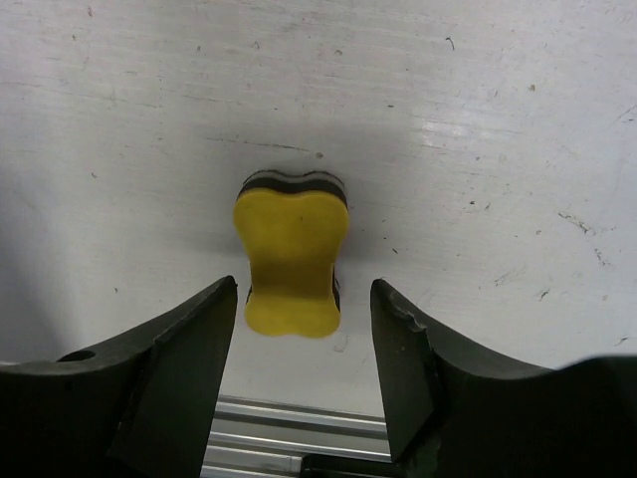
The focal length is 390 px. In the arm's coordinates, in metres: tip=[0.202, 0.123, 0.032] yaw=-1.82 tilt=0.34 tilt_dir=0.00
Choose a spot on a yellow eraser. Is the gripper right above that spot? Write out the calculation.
Yellow eraser: pixel (291, 261)
Going straight down, the gripper lands at: (303, 284)
Error right in the picture ≈ -0.005 m
Error up in the picture ≈ 0.011 m
Picture right, in the arm's axes = (cos(yaw), sin(yaw)) = (cos(-1.82), sin(-1.82)) = (-0.247, -0.969)
Picture up, in the arm's axes = (-sin(yaw), cos(yaw)) = (0.969, -0.247)
Move = error right · picture right + error up · picture up = -0.005 · (-0.247, -0.969) + 0.011 · (0.969, -0.247) = (0.012, 0.002) m
Goal = tip + move = (0.202, 0.123) + (0.012, 0.002) = (0.214, 0.125) m
Length of the move = √(0.012² + 0.002²) = 0.012 m
Lined up (within 0.02 m)? 0.012 < 0.02, so yes
